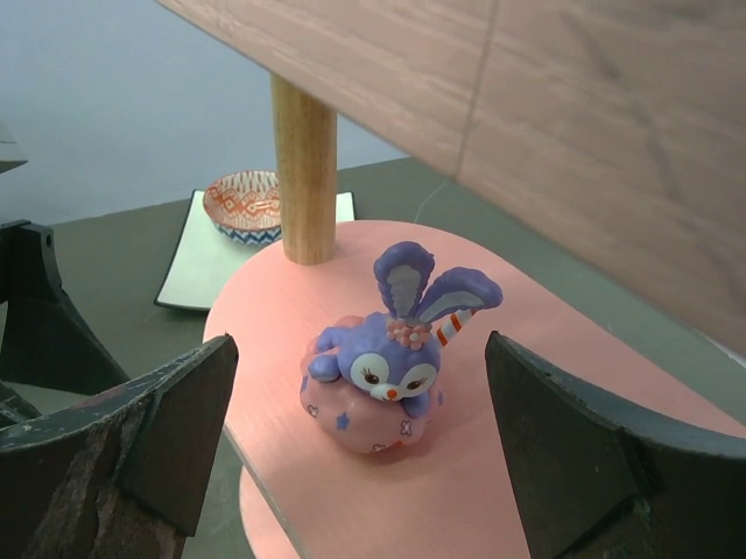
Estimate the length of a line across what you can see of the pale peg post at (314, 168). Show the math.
Real size: about 2.8 cm
Edges: (278, 170), (336, 167)
Size in the image = sqrt((336 - 278)^2 + (170 - 167)^2) = 58 px
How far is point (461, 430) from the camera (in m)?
0.18
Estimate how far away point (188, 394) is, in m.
0.11
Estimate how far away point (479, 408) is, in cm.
19.3
